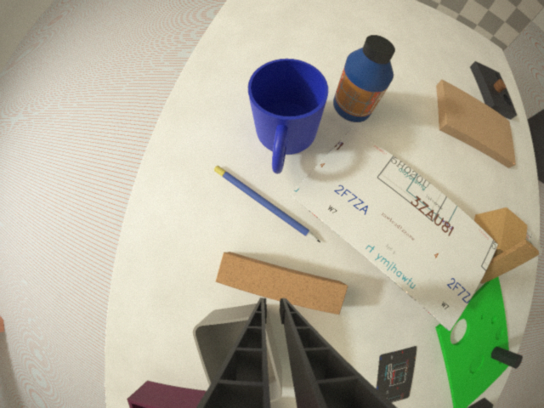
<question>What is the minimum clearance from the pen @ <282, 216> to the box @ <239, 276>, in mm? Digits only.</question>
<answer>35</answer>
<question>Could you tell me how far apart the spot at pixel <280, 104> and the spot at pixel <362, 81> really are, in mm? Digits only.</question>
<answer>111</answer>
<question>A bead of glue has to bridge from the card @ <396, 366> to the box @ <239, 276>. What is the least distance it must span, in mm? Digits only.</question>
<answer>94</answer>
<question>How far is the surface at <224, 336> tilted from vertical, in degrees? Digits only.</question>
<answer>90</answer>
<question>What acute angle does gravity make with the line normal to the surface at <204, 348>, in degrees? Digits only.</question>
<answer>89</answer>
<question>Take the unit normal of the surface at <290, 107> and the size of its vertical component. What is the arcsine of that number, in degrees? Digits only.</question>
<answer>89</answer>
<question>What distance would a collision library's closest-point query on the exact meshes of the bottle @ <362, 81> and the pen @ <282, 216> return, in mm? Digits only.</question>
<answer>141</answer>
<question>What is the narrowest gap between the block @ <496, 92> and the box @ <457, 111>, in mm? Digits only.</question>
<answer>11</answer>
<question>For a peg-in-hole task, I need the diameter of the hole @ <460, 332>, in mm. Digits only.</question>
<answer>39</answer>
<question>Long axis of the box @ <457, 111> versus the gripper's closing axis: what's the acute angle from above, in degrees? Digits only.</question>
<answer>14</answer>
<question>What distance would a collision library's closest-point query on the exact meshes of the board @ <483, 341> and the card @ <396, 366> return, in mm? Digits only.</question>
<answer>33</answer>
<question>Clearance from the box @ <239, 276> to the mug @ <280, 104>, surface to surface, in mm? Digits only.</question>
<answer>86</answer>
